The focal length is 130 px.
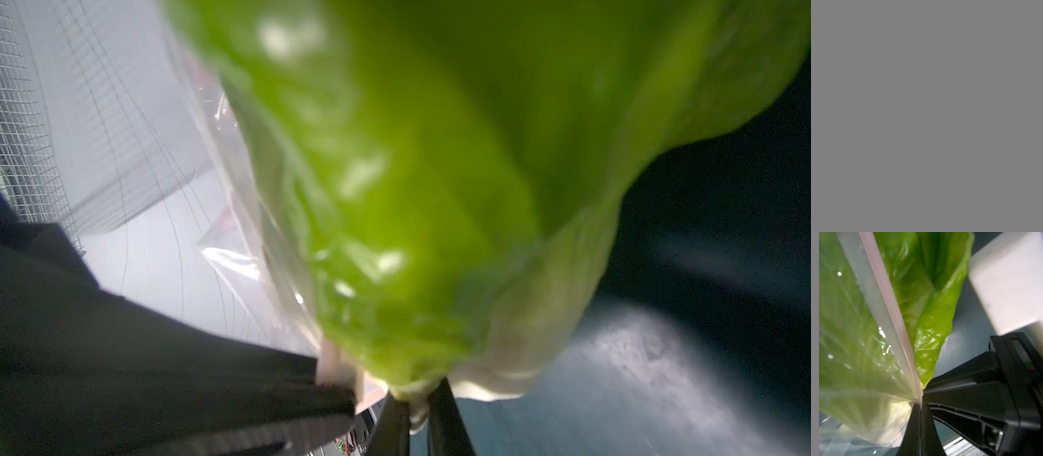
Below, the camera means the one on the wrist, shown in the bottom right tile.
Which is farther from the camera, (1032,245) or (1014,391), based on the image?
(1014,391)

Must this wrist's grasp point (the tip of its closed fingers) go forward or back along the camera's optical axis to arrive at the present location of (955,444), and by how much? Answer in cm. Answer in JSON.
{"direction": "forward", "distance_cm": 20.9}

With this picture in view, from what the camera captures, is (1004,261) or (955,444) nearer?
(1004,261)

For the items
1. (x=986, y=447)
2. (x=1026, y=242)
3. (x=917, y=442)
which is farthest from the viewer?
(x=986, y=447)

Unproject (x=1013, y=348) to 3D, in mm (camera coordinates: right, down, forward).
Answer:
(65, 3, 106)

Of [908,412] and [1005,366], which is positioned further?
[908,412]

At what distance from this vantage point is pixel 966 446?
32.5 centimetres

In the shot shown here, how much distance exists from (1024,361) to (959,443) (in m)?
0.297

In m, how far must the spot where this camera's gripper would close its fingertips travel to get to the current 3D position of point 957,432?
0.042

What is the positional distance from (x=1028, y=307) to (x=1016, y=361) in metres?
0.061

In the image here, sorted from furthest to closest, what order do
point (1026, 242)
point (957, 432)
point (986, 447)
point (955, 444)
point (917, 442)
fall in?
1. point (955, 444)
2. point (957, 432)
3. point (986, 447)
4. point (917, 442)
5. point (1026, 242)

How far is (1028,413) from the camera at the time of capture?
0.077m

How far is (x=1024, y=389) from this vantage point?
84mm

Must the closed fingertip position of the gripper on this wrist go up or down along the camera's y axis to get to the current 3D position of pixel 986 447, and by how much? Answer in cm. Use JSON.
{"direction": "down", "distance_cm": 2.0}

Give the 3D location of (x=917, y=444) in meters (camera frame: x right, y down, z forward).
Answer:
(-0.007, 0.046, 0.062)

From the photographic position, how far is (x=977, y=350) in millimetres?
221

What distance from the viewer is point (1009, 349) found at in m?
0.105

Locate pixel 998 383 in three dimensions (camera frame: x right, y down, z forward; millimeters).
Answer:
(45, 25, 91)

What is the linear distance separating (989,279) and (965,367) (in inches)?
2.97

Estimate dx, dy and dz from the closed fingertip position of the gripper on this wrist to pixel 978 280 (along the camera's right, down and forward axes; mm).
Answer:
(25, -69, -50)

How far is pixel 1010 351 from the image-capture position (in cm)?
10.4

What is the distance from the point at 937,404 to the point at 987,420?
3.5 cm

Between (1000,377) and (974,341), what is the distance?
11.7cm

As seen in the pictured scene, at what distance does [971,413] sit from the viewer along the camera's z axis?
8.9 centimetres

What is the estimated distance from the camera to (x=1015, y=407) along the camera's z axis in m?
0.078

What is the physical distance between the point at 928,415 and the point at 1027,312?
72 mm

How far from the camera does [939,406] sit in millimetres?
103
